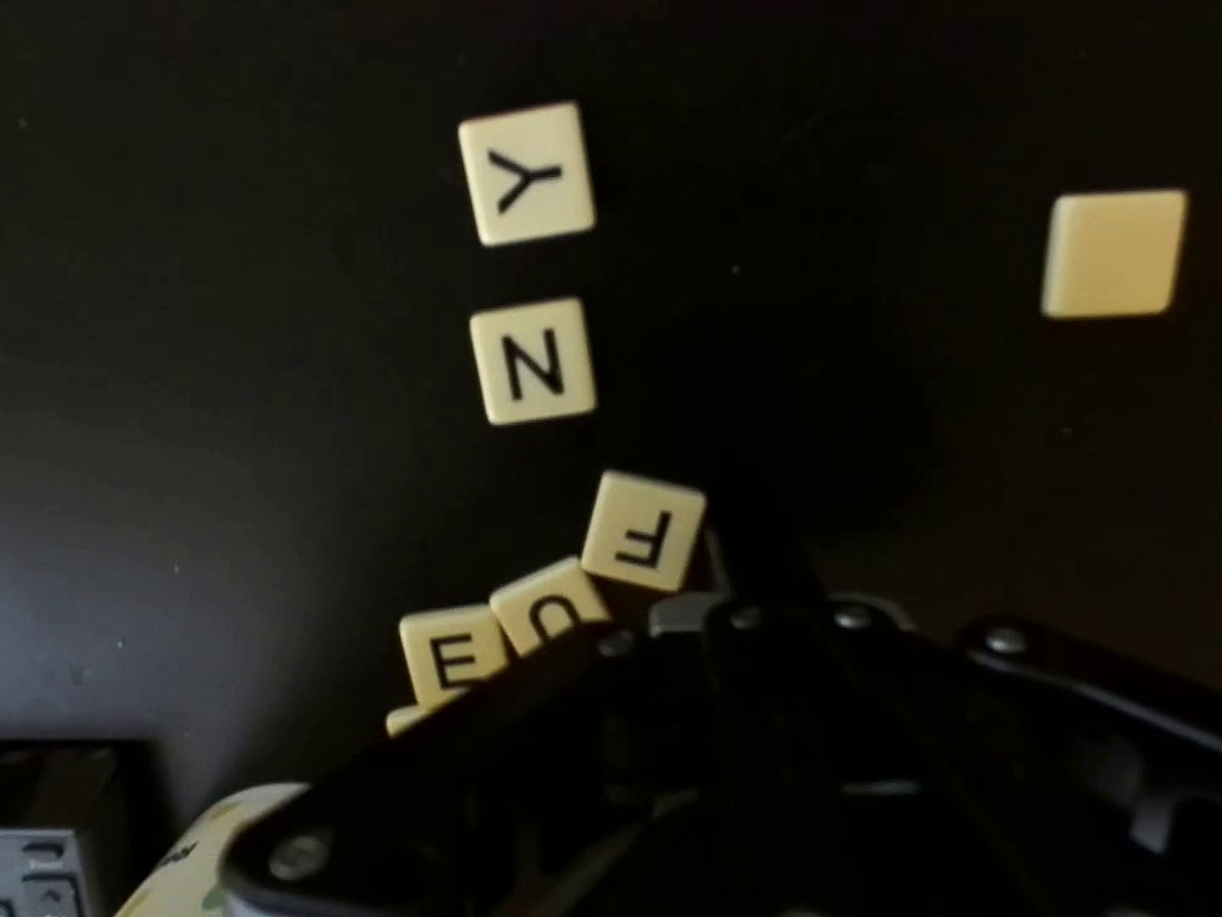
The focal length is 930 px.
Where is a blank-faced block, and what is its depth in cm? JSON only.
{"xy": [1115, 256], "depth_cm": 15.0}
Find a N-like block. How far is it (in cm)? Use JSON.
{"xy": [532, 363], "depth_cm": 16.0}
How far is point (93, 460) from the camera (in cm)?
17.1
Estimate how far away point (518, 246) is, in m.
0.154
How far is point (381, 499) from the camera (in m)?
0.171
